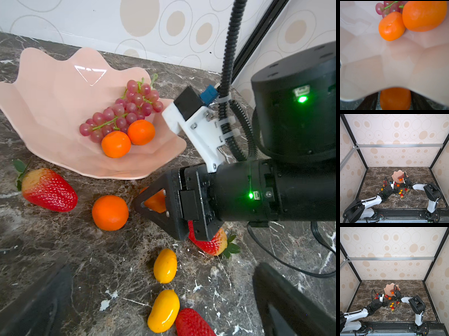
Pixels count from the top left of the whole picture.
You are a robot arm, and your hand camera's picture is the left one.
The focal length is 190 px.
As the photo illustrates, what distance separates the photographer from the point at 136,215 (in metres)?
0.258

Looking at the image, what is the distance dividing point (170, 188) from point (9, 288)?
171mm

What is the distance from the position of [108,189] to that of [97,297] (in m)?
0.121

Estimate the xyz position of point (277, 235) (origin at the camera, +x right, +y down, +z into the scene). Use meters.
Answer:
(0.199, 0.116, 0.352)

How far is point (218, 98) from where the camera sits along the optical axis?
165 mm

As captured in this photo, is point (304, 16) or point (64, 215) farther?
point (304, 16)

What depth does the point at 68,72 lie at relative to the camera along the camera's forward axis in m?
0.303

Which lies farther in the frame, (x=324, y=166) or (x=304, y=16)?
(x=304, y=16)

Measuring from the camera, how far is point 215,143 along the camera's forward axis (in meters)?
0.199

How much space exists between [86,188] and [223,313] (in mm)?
229

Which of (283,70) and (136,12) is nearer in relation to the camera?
(283,70)

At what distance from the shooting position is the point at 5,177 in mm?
216

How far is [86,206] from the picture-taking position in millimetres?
236

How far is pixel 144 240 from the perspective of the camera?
24.4 centimetres

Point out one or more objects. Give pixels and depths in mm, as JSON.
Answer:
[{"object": "large strawberry", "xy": [49, 189], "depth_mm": 201}]

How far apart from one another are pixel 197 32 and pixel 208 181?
560mm

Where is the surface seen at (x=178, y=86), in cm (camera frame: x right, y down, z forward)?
(2.9, -21.4, 53.0)

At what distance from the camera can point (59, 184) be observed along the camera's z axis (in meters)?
0.210
